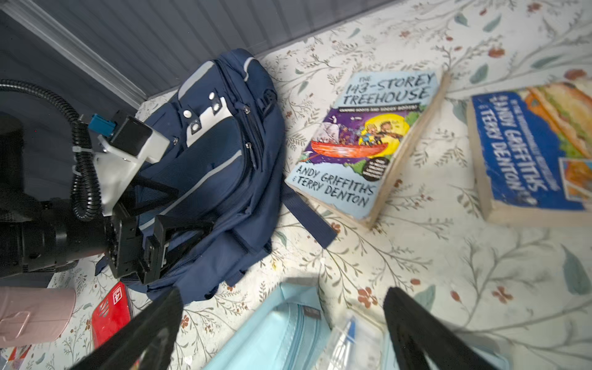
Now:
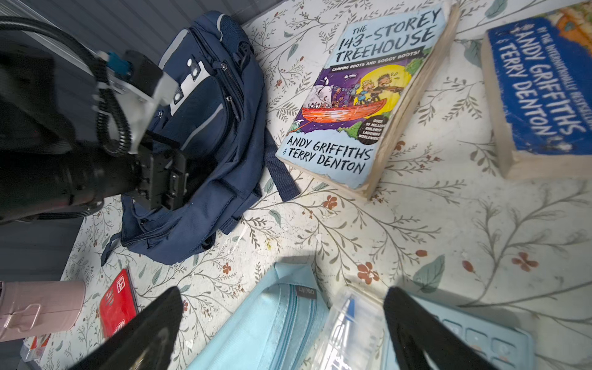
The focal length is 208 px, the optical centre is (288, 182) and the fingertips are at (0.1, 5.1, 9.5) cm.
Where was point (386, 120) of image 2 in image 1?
[388, 162]
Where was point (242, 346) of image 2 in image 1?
[251, 361]
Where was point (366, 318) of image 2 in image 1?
[365, 339]
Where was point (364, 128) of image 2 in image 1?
[367, 166]
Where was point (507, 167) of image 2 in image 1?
[487, 212]
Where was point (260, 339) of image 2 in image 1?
[269, 355]
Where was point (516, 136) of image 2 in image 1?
[494, 187]
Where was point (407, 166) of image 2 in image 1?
[403, 202]
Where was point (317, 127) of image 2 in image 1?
[324, 160]
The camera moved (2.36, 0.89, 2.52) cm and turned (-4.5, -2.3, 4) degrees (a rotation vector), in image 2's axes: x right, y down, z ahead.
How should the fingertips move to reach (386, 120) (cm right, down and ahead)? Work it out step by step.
Same point in image 1: (388, 162)
Lens distortion: small, but non-square pixels can throw off triangulation
Estimated depth ≈ 20.5 cm
Right of the camera ≈ 9.7 cm
Down from the camera ≈ -5.7 cm
Offset = (right, down, depth) − fingertips = (9.7, -5.7, 20.5) − (0.1, 5.1, 9.5) = (9.6, -10.8, 11.0) cm
Is that point where the fingertips would close? no
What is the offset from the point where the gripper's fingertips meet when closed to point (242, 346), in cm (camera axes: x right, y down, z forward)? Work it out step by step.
Same point in image 1: (251, 361)
Lens distortion: small
With the camera's turn undone = (251, 361) rotated by (4.5, 2.3, -4) degrees = (273, 335)
Disparity in x = 273 − 242 = 31 px
Pixels from centre = 273 − 288 = -15 px
Depth = (focal length × move right − pixels from centre × move ahead) ÷ disparity = (208 × 2.36 − (-15) × 2.52) ÷ 31 = (490.88 − (-37.8)) ÷ 31 = 528.68 ÷ 31 = 17.1 cm
Right of the camera ≈ -3.8 cm
Down from the camera ≈ 12.6 cm
Offset = (right, down, depth) − fingertips = (-3.8, 12.6, 17.1) − (0.1, 5.1, 9.5) = (-3.9, 7.5, 7.6) cm
Is that point where the fingertips would close? no
